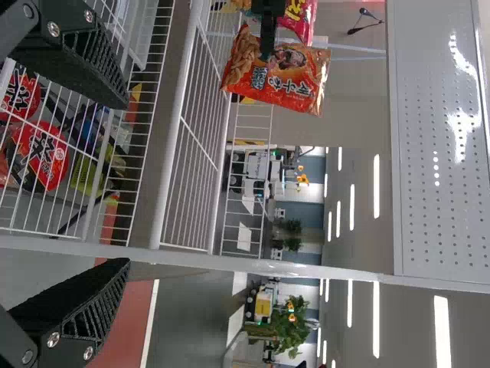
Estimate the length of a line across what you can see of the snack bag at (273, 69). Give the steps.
True size ≈ 20.2 cm
Edge pixels: (230, 56), (324, 84)
Apparent size = sqrt((324 - 230)^2 + (84 - 56)^2) = 98 px
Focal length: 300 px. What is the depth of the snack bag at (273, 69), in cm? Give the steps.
Distance from the camera = focal length * true size / apparent size = 300 * 20.2 / 98 = 61.8 cm
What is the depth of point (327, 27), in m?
1.856
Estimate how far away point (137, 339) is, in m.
2.263
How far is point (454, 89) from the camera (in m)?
0.617
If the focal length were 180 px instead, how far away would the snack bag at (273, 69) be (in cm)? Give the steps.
Distance from the camera = focal length * true size / apparent size = 180 * 20.2 / 98 = 37.1 cm
